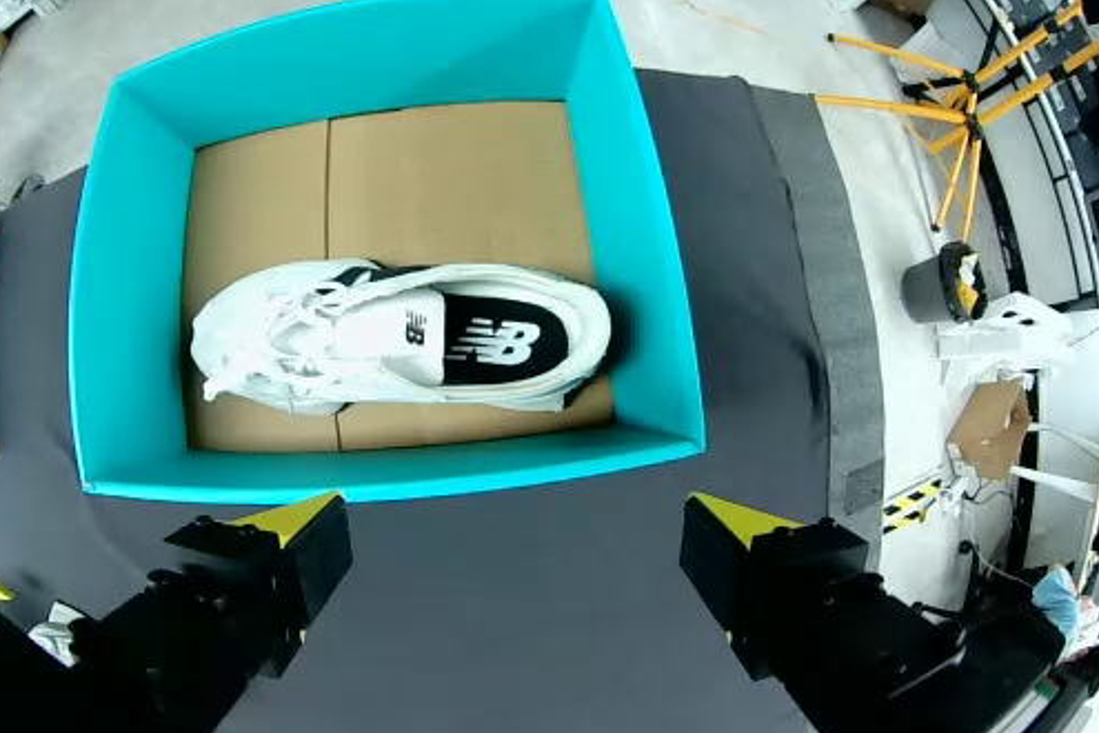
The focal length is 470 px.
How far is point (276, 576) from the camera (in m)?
0.067
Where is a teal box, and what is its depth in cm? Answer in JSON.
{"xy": [451, 45], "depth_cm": 29.1}
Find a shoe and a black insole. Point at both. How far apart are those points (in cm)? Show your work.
Shoe: at (303, 338), depth: about 25.5 cm
Black insole: at (500, 340), depth: about 30.2 cm
Offset in the image plane: about 11.6 cm
Depth offset = 30.2 - 25.5 = 4.7 cm
Total distance = sqrt(offset in the image plane^2 + depth offset^2) = sqrt(11.6^2 + 4.7^2) = 12.5 cm
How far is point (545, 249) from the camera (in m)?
0.361
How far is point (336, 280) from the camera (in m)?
0.268
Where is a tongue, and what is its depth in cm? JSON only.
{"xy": [398, 329], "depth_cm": 25.5}
